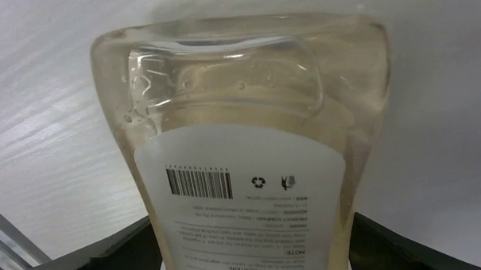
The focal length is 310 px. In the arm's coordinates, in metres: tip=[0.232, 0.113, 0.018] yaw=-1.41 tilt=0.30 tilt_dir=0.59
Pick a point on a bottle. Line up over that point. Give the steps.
Bottle: at (244, 118)
Where the gripper would land: (253, 217)
Gap right in the picture ≈ 0.002 m
Gap up in the picture ≈ 0.063 m
Picture right, in the arm's axes = (cos(yaw), sin(yaw)) = (cos(-1.41), sin(-1.41)) = (0.160, -0.987)
Picture up, in the arm's axes = (-sin(yaw), cos(yaw)) = (0.987, 0.160)
Move = gap right × picture right + gap up × picture up = 0.002 × (0.160, -0.987) + 0.063 × (0.987, 0.160) = (0.063, 0.008) m
New position = tip + move = (0.232, 0.113) + (0.063, 0.008) = (0.295, 0.121) m
Length of the move = √(0.063² + 0.008²) = 0.064 m
Lined up before the move (within 0.02 m)? 0.064 ≥ 0.02, so no
